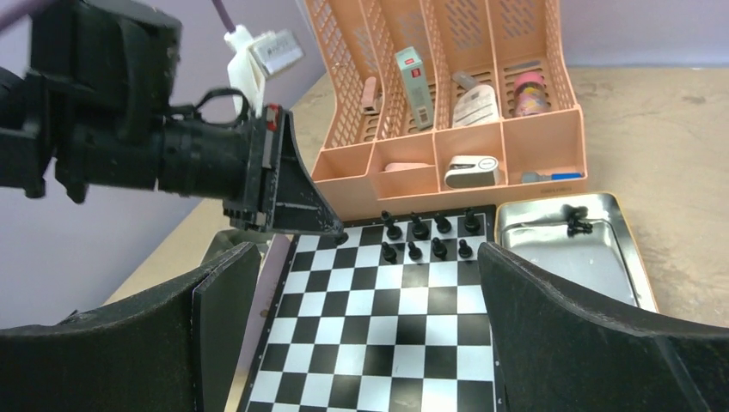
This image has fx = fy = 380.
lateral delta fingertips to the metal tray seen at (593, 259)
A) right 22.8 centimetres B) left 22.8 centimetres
A) right 22.8 centimetres
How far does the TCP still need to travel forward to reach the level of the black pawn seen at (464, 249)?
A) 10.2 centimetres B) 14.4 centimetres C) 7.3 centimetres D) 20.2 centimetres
B) 14.4 centimetres
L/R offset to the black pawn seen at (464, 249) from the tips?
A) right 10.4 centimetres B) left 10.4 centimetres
A) right 10.4 centimetres
